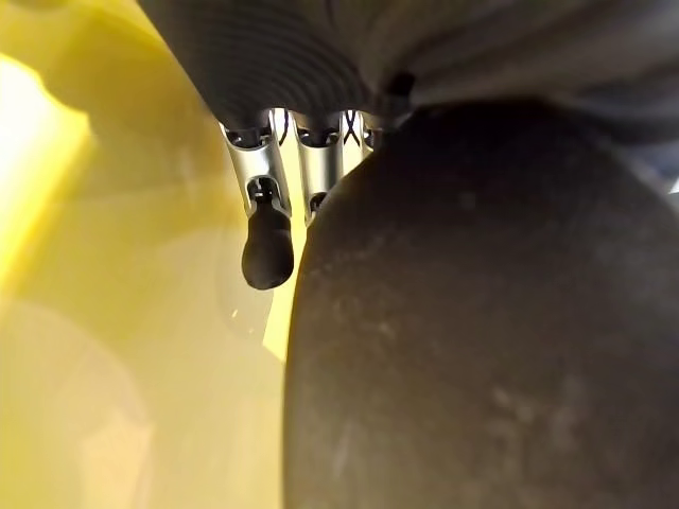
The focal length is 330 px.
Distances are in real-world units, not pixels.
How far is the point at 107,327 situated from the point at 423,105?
0.123m

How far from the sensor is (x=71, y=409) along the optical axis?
0.110 m

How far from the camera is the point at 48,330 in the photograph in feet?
0.347

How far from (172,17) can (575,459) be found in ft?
0.307

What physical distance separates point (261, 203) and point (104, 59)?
74mm

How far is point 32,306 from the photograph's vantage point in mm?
103

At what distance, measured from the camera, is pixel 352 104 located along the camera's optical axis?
2.88 inches

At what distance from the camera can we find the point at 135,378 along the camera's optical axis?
124mm

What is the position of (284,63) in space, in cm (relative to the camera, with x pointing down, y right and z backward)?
(-4.2, -1.2, -6.6)

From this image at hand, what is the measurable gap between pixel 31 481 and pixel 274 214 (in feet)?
0.375

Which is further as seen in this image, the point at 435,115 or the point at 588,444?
the point at 435,115

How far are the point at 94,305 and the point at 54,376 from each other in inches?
0.97

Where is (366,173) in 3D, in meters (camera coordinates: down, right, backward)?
(-0.020, 0.004, -0.067)

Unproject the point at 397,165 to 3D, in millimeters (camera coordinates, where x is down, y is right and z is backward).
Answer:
(-21, 10, -64)

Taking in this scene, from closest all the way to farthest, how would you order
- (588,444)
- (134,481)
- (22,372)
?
(588,444), (22,372), (134,481)

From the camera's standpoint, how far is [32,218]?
10.4cm

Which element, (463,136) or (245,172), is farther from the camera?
(245,172)

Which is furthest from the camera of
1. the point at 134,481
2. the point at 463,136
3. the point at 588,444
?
the point at 134,481

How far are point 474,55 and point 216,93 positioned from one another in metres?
0.061

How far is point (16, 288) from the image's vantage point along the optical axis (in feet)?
0.330

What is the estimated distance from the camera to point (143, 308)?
0.126m

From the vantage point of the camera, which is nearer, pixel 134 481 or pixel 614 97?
pixel 614 97

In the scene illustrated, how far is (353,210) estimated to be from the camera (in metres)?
0.064
